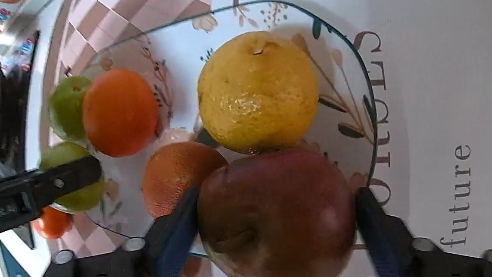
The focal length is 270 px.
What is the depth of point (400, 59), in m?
0.153
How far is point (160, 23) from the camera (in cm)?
21.6
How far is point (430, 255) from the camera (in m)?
0.063
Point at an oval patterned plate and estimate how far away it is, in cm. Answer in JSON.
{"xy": [170, 55], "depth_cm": 18.9}
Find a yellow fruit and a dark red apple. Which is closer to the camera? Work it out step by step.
Yellow fruit: at (258, 92), depth ≈ 10.5 cm
Dark red apple: at (275, 215), depth ≈ 8.2 cm
Depths: 8.2 < 10.5
Closer: dark red apple
